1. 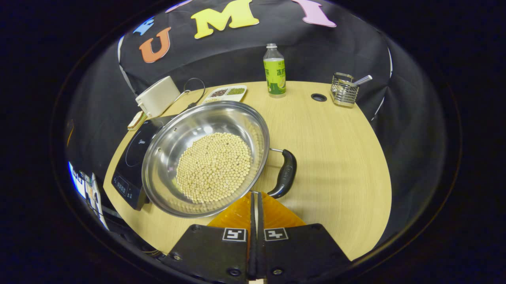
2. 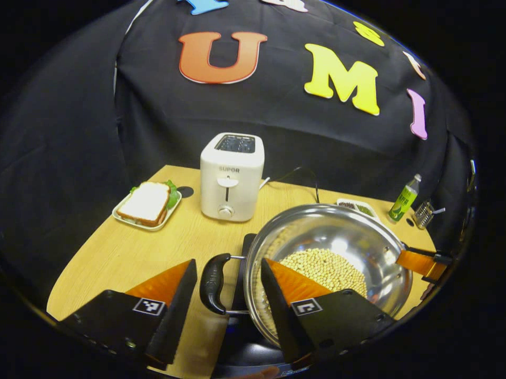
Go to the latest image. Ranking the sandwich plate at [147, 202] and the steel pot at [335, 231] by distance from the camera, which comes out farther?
The sandwich plate
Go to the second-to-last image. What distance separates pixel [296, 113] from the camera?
13.1in
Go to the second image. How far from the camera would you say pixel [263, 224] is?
14.4in
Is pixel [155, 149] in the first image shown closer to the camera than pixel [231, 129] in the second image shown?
Yes
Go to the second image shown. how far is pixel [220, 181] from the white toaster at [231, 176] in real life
0.9in
